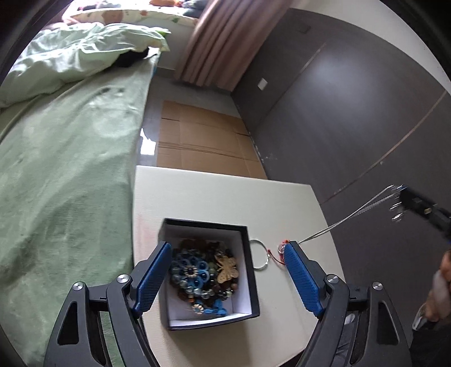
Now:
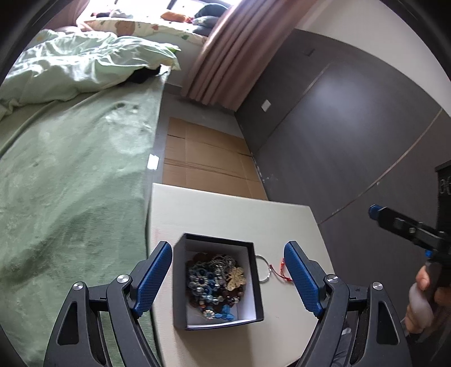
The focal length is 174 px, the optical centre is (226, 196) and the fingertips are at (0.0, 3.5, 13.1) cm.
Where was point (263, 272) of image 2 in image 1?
[261, 259]
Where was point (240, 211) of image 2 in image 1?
[233, 190]
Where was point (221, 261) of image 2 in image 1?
[211, 249]
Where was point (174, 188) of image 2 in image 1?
[159, 170]
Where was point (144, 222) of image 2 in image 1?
[128, 208]
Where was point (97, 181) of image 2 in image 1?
[78, 168]
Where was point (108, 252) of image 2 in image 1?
[90, 244]
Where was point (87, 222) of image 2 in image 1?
[68, 213]
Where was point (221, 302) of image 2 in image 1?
[212, 296]
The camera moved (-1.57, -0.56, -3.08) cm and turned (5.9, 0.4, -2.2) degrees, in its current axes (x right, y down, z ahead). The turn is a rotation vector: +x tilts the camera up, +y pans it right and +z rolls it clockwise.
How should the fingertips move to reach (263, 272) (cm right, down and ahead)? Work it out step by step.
Same point in image 1: (261, 259)
Lens distortion: small
Without the rotation = (261, 259) rotated by (-5.9, -0.4, 2.2) degrees = (258, 281)
Parallax in y = 281 − 272 = 9 px, too small to triangulate
Depth ≈ 28.4 cm
Right of the camera ≈ 6.6 cm
Down from the camera ≈ 13.6 cm
From the fingertips = (right, down, depth) − fingertips = (6.6, 13.6, 28.4) − (0.0, 3.5, 13.1) = (6.6, 10.1, 15.3) cm
Between the fingers? no
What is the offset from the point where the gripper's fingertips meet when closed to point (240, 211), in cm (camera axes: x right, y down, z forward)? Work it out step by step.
Same point in image 1: (233, 190)
Lens distortion: small
Without the rotation = (233, 190) rotated by (-5.9, -0.4, 2.2) degrees = (232, 208)
Parallax in x = 232 − 240 = -8 px, too small to triangulate
Depth ≈ 34.3 cm
Right of the camera = (x − centre x) × depth / focal length = (240 − 226) × 34.3 / 174 = 2.8 cm
Down from the camera = (y − centre y) × depth / focal length = (211 − 196) × 34.3 / 174 = 3.0 cm
From the fingertips = (right, down, depth) − fingertips = (2.8, 3.0, 34.3) − (0.0, 3.5, 13.1) = (2.8, -0.5, 21.2) cm
Between the fingers? no
